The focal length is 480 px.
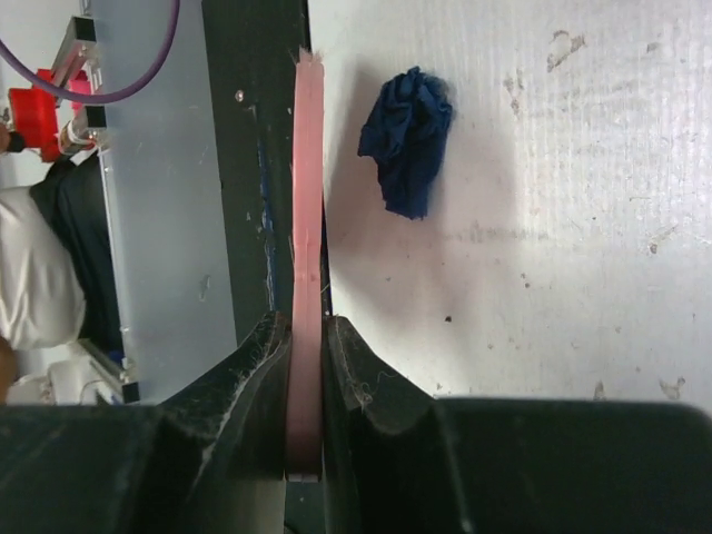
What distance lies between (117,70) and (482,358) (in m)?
0.60

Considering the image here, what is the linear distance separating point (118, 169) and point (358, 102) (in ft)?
1.69

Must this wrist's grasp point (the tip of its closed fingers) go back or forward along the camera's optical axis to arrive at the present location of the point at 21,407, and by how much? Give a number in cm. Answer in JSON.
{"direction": "back", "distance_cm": 11.8}

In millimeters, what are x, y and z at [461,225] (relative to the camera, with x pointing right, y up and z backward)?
(45, 18, -214)

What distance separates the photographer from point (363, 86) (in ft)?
0.82

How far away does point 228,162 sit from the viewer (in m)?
0.38

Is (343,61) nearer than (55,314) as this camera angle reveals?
Yes

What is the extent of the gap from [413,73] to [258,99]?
0.503 feet

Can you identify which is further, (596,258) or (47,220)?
(47,220)

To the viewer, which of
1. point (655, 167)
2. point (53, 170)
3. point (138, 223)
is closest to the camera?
point (655, 167)

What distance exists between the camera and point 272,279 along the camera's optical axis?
345 mm

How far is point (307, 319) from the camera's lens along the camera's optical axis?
12.9 centimetres

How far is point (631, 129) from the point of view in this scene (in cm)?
15.8

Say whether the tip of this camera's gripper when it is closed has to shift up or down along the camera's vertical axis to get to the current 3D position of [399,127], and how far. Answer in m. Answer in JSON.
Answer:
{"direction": "up", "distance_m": 0.078}

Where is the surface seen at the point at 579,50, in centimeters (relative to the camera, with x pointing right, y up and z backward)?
(7.4, 7.2, -16.7)

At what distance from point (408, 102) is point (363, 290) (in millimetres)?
106

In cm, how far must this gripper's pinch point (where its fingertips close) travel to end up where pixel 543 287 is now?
9.6

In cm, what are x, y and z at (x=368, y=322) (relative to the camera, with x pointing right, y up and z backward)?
(0.6, -3.1, -27.1)

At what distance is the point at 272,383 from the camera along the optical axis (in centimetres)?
9.4

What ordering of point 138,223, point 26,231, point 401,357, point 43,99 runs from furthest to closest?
1. point 26,231
2. point 43,99
3. point 138,223
4. point 401,357

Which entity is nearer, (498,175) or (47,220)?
(498,175)

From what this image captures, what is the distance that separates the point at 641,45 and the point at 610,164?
0.04m

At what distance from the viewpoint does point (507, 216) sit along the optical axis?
19.6 centimetres

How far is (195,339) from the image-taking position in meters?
0.49

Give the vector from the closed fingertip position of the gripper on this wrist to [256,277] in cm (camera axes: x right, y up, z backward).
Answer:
(-6.0, 1.0, -21.5)

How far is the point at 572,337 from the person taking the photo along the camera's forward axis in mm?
182

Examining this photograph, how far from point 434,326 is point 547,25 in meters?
0.13
